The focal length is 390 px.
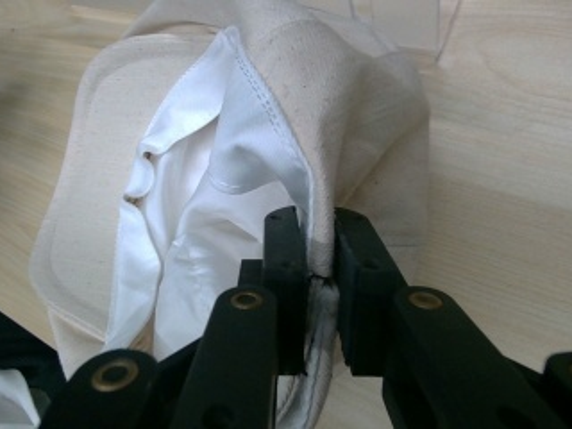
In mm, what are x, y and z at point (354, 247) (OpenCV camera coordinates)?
(15, 7, 85)

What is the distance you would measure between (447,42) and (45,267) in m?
0.288

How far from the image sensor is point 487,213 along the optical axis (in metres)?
0.183

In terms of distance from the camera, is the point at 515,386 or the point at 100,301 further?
the point at 100,301

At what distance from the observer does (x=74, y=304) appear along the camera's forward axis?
25.2cm

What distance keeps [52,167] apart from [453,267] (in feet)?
0.933

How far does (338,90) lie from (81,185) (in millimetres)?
229

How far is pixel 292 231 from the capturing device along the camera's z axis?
9.4 centimetres

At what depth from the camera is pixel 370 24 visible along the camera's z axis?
213mm

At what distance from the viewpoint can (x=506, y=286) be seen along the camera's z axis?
17.6 cm

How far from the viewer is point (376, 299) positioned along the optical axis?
0.076 metres

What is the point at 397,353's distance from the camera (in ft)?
0.236

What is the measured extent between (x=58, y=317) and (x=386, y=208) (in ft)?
0.735

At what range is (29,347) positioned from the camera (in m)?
0.335

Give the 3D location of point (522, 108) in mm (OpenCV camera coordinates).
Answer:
(111, -50, 183)

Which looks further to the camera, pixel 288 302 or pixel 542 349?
pixel 542 349

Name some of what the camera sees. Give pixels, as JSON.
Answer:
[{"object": "cream canvas hat", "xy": [347, 99]}]

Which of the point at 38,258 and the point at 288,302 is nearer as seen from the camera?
the point at 288,302
